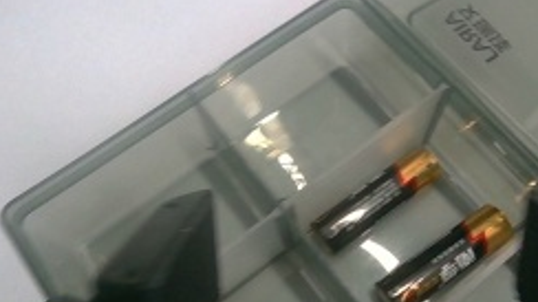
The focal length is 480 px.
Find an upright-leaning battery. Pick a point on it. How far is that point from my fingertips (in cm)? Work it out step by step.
Where the fingertips would meet: pixel (361, 230), depth ≈ 11.2 cm
Upright-leaning battery: pixel (345, 221), depth ≈ 16.4 cm
Forward = object depth − fingertip depth = 16.4 − 11.2 = 5.2 cm
Right of the fingertips ≈ -0.1 cm
Down from the fingertips ≈ 0.0 cm
Distance = √(forward² + right² + down²) = √(5.2² + (-0.1)² + 0.0²) = 5.2 cm
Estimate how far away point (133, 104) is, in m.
0.192
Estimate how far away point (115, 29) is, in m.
0.204
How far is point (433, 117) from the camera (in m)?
0.159
